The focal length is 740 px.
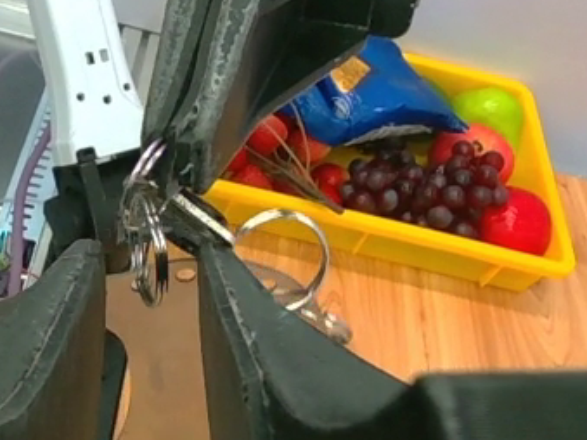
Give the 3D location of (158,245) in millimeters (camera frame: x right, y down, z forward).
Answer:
(-25, 5, 137)

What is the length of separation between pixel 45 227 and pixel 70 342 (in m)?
0.55

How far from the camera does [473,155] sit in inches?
28.18

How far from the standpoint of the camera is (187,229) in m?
0.14

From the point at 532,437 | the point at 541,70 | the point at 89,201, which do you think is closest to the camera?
the point at 532,437

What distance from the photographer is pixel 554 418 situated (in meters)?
0.04

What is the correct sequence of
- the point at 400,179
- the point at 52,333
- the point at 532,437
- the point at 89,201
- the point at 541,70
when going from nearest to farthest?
the point at 532,437
the point at 52,333
the point at 89,201
the point at 400,179
the point at 541,70

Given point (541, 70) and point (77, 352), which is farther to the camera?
point (541, 70)

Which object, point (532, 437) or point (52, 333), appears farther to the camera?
point (52, 333)

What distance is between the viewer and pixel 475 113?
0.80 m

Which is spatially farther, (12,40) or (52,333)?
(12,40)

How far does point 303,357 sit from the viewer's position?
89mm

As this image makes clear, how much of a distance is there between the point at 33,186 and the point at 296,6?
52.0 centimetres

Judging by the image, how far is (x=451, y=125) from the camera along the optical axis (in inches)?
28.80

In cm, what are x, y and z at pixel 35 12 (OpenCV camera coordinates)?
(-17.3, -13.9, 47.1)

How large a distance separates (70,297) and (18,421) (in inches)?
1.84

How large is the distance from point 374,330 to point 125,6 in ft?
1.40

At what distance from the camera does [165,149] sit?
0.13 m

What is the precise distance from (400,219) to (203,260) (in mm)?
572

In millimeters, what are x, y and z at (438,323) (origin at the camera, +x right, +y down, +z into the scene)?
(124, 90, 697)

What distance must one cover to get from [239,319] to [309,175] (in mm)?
600

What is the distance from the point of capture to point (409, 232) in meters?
0.66

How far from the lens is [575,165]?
3.088 feet
